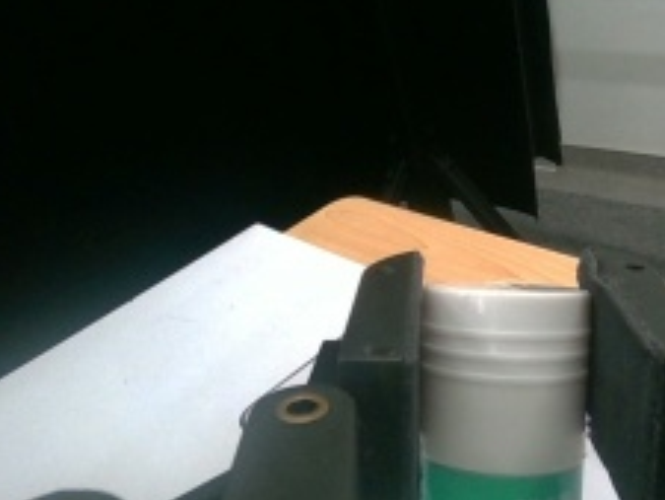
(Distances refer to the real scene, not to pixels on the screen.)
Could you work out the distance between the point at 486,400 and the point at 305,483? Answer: 3.5 centimetres
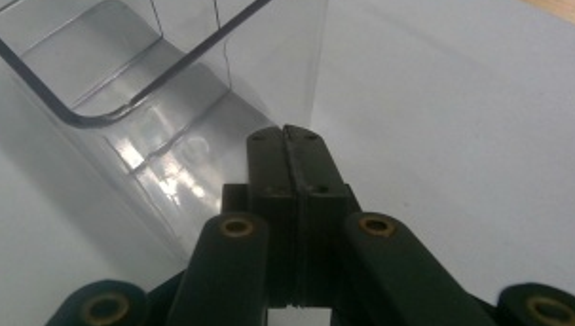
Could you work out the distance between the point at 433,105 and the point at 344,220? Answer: 10.3 centimetres
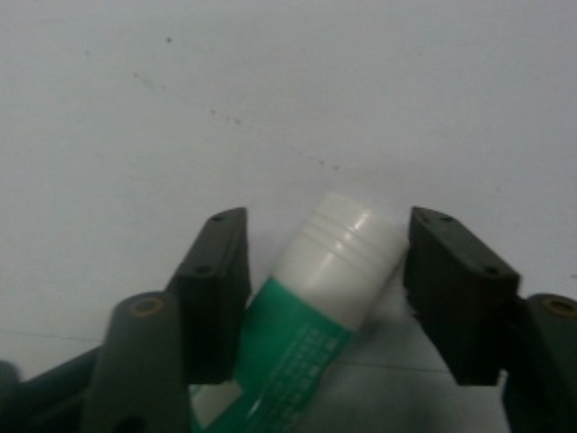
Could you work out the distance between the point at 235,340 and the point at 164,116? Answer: 8.5 centimetres
